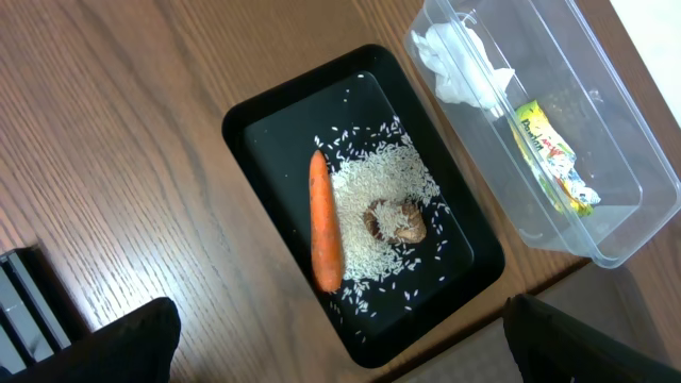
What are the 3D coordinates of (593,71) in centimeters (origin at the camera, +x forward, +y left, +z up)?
(35.3, -25.8, 12.5)

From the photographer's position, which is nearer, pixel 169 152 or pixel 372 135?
pixel 169 152

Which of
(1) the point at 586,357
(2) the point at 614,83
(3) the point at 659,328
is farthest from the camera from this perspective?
(3) the point at 659,328

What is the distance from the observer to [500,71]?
1.302ft

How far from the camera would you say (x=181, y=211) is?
0.324 meters

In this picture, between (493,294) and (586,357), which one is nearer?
(586,357)

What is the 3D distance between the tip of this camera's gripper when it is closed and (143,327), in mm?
48

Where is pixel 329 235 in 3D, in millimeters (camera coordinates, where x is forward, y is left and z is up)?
(330, 14, -41)

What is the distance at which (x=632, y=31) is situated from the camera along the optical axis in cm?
47.9

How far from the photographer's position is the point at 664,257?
0.452 m

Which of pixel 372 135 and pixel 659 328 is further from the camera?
pixel 659 328

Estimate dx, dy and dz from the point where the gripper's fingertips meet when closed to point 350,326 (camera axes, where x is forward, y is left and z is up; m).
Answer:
(0.252, -0.008, -0.101)

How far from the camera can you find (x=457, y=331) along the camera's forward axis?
1.230 feet

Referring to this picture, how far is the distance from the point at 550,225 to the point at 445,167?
0.117 m

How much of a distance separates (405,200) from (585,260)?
0.251m

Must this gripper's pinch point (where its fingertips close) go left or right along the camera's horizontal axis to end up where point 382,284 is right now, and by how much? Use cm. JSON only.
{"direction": "right", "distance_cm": 4.1}

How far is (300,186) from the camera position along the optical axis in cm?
35.1

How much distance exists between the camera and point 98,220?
1.012 ft

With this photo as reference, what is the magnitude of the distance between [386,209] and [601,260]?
20.0 centimetres

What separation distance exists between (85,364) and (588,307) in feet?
1.665

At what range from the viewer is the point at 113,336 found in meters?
0.070

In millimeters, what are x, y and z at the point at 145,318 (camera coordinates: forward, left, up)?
(80, 46, -29)

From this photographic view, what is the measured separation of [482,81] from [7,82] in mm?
425

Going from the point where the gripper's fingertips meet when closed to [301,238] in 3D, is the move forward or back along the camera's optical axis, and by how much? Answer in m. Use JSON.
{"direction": "forward", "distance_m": 0.251}

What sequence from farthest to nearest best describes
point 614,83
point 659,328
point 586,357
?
point 659,328 → point 614,83 → point 586,357

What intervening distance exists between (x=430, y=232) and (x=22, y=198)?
384mm

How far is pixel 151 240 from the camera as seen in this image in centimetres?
31.6
